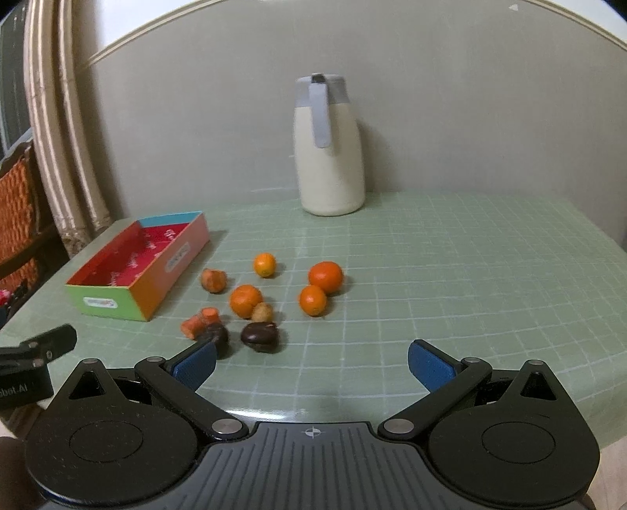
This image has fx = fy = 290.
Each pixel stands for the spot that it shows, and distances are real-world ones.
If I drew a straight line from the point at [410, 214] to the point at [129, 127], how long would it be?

0.760 meters

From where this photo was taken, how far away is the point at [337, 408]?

0.219 meters

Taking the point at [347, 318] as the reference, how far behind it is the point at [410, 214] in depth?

0.207 meters

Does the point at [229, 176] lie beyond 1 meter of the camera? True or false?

false

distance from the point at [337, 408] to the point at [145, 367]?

0.176 meters

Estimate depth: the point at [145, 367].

0.080 meters

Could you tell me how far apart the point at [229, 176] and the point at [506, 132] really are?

0.682 meters

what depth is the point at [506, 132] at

0.514 meters

